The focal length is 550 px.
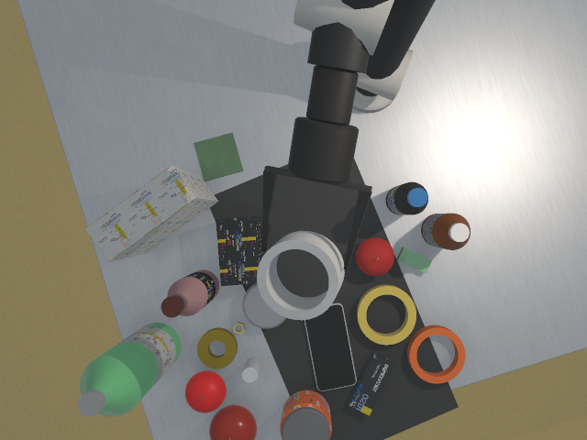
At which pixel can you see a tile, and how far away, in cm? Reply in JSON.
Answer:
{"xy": [218, 157], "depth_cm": 102.0}

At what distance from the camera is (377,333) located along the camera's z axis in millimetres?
1004

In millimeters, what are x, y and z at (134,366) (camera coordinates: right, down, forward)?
(-223, 205, 793)

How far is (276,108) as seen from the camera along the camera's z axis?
3.342 ft

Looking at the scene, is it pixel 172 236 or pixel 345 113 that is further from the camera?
pixel 172 236

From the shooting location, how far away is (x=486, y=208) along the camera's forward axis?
39.74 inches

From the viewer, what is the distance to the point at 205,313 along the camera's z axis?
3.365ft

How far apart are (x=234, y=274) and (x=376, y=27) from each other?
51.8 centimetres

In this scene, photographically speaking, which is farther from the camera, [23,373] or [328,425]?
[23,373]

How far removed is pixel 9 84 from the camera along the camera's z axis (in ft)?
5.99

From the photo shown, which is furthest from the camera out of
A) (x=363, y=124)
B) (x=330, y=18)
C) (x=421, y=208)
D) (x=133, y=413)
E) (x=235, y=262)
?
(x=133, y=413)

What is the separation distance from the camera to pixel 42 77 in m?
1.03

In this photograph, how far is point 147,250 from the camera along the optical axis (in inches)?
38.87

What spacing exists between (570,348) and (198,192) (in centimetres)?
73.5

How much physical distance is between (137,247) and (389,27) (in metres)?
0.49

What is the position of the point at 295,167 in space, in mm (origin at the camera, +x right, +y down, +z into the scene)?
(3, -58, 615)

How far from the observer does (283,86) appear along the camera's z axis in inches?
40.08

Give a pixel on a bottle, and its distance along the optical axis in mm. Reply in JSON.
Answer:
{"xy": [446, 231], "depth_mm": 881}

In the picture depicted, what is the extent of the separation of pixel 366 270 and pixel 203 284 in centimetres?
28.0
